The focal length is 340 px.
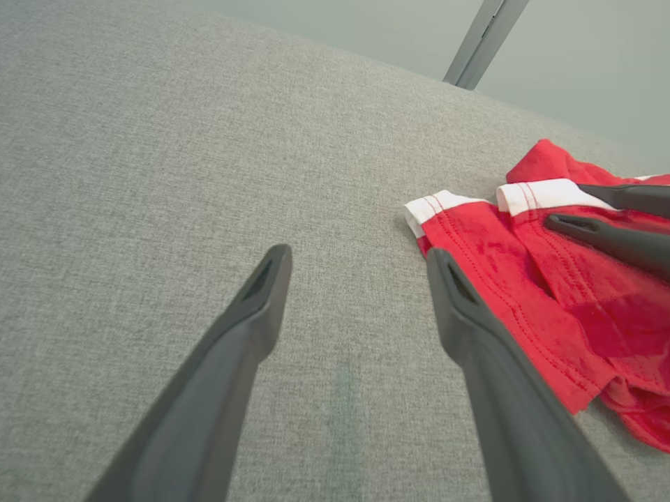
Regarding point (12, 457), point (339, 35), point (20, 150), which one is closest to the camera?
point (12, 457)

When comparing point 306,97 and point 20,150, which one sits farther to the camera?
point 306,97

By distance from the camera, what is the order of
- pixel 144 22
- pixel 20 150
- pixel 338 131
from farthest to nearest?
pixel 144 22
pixel 338 131
pixel 20 150

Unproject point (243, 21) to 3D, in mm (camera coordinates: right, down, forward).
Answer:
(-88, -221, 318)

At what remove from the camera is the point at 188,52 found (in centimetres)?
25.4

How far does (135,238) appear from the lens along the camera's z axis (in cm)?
16.0

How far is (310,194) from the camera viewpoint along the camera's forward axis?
20.1 centimetres

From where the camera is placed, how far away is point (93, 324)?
138 millimetres

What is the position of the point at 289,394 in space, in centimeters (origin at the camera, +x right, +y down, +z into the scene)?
(-1.9, 6.0, 14.3)

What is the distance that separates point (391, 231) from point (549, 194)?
0.330 feet

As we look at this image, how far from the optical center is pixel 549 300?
17.9 cm

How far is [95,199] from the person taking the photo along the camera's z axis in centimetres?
16.6

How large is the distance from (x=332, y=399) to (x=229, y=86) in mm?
217

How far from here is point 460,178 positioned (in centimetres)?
24.7

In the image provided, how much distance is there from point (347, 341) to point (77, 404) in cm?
10.6

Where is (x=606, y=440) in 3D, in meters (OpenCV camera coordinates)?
(0.140, 0.099, 0.167)

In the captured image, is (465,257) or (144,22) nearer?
(465,257)

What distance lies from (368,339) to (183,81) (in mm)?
211

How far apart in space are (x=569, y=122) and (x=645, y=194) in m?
0.67

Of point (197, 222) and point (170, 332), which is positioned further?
point (197, 222)

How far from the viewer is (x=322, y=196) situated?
20.2cm

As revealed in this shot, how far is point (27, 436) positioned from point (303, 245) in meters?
0.13

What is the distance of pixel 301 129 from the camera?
0.761ft
